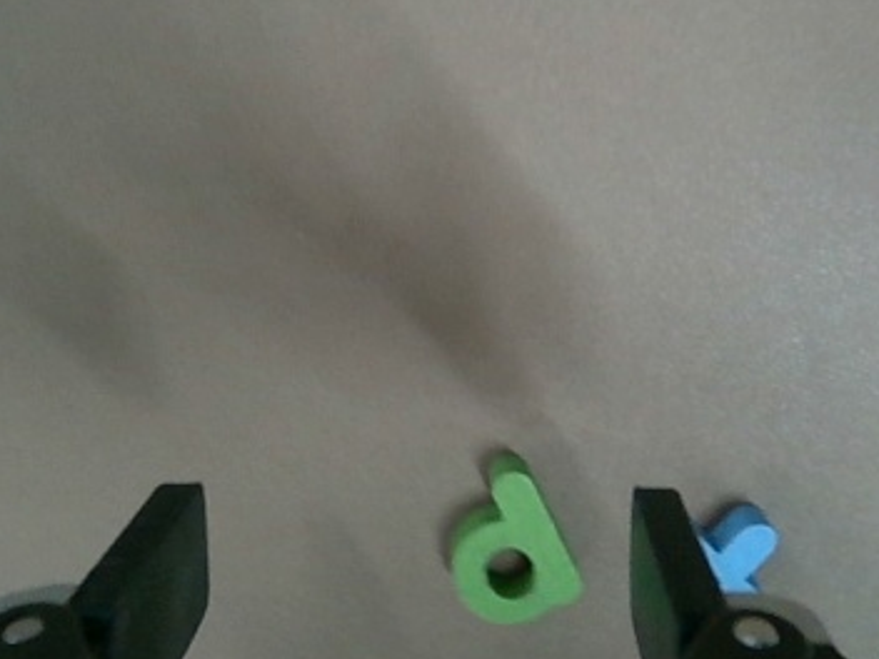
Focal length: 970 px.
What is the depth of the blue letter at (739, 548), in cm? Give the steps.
Real size ≈ 1.2 cm
Edges: (717, 522), (758, 569)
Apparent size = sqrt((758 - 717)^2 + (569 - 522)^2) = 62 px
Depth = focal length * real size / apparent size = 970 * 1.2 / 62 = 18.8 cm
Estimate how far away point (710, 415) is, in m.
0.201
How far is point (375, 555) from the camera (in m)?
0.205
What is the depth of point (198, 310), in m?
0.192
